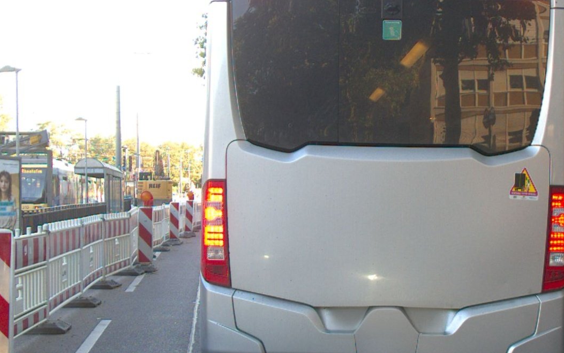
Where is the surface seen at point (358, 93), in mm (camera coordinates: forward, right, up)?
(5718, 508, 524)

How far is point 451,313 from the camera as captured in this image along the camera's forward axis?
18.8 feet

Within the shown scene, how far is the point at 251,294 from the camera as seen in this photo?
5.69 m

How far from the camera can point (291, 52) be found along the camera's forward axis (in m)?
5.71

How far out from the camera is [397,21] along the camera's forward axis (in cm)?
572

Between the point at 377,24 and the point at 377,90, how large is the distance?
41cm

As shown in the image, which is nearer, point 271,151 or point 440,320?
point 440,320

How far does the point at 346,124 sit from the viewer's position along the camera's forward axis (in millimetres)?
5677

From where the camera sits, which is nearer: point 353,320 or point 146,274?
point 353,320

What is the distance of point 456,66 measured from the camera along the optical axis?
19.0ft

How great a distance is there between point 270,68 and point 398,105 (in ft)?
2.87

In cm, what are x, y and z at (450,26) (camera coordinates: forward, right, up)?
(571, 111, 94)

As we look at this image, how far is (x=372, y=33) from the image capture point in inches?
225

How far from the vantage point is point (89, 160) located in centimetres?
4555

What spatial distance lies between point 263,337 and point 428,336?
109cm

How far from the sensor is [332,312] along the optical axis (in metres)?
5.71

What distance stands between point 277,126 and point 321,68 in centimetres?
47

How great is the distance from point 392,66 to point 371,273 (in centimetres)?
132

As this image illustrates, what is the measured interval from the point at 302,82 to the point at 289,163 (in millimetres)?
513

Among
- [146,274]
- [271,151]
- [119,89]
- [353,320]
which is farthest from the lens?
[119,89]

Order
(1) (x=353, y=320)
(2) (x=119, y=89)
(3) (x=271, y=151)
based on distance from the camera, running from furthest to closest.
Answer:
(2) (x=119, y=89), (3) (x=271, y=151), (1) (x=353, y=320)

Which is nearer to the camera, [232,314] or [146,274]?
[232,314]

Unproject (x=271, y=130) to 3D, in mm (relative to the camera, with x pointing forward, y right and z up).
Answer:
(5616, -68, 286)
